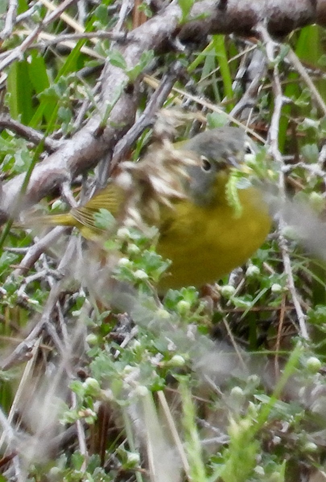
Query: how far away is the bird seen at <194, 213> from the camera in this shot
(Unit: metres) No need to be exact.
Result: 0.38
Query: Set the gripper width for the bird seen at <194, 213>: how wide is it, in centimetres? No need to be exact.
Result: 5
